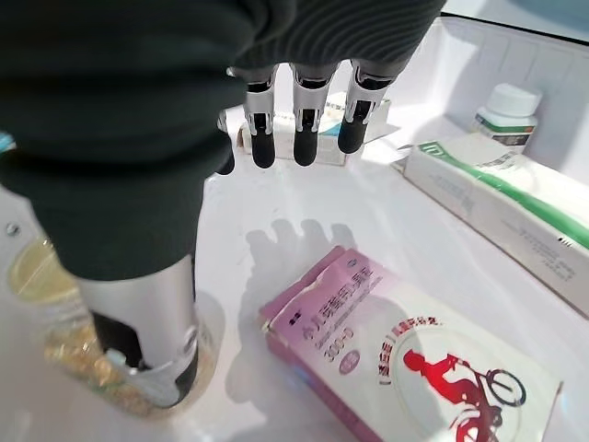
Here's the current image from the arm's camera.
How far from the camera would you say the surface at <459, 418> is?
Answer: From the lens, the surface at <459, 418> is about 11.7 cm away.
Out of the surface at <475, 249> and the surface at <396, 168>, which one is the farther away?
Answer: Of the surface at <475, 249> and the surface at <396, 168>, the more remote from the camera is the surface at <396, 168>.
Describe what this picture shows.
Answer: A black robotic hand with metallic fingertips reaches over a white surface holding several product boxes, a small white bottle and a clear container with a yellow lid.
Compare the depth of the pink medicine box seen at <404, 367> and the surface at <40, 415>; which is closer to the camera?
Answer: Comparing the pink medicine box seen at <404, 367> and the surface at <40, 415>, the smaller distance from the camera belongs to the pink medicine box seen at <404, 367>.
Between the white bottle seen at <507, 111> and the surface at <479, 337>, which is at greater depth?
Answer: Seen from the camera, of the white bottle seen at <507, 111> and the surface at <479, 337> the further one is the white bottle seen at <507, 111>.
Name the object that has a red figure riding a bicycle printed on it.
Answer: It is a pink and white medicine box with Chinese text on it.
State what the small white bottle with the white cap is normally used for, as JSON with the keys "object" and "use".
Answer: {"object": "small white bottle", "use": "holding pills or tablets"}
